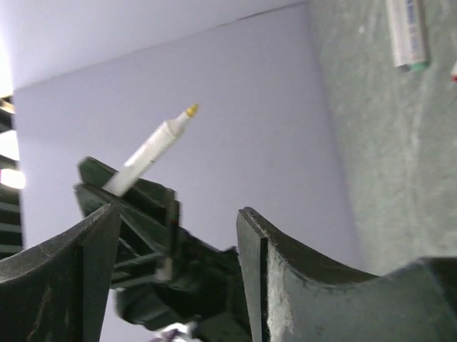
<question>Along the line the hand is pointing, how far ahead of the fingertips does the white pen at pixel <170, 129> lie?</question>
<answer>roughly 7.5 centimeters</answer>
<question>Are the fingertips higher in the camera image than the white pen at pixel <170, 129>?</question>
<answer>no</answer>
